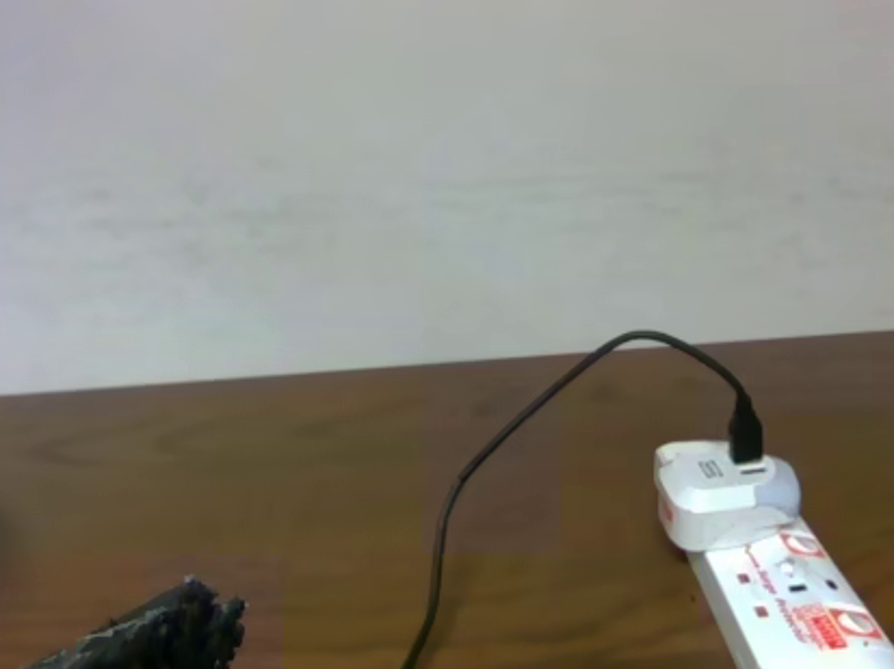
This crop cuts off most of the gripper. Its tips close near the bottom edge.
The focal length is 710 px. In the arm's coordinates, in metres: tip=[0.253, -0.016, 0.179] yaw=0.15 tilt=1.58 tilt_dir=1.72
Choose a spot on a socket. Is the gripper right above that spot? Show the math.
Socket: pixel (804, 646)
Going straight down, the gripper lands: below the image
Offset right in the image ≈ 0.098 m
Offset up in the image ≈ 0.153 m
Image right, in the arm's axes = (cos(yaw), sin(yaw)) = (cos(0.15), sin(0.15)) = (0.989, 0.149)
Image up, in the arm's axes = (-sin(yaw), cos(yaw)) = (-0.149, 0.989)
Move = offset right × image right + offset up × image up = 0.098 × (0.989, 0.149) + 0.153 × (-0.149, 0.989) = (0.074, 0.166) m
New position = tip + move = (0.253, -0.016) + (0.074, 0.166) = (0.327, 0.150) m
Distance to move = √(0.074² + 0.166²) = 0.182 m
Lined up (within 0.02 m)? 0.182 ≥ 0.02, so no
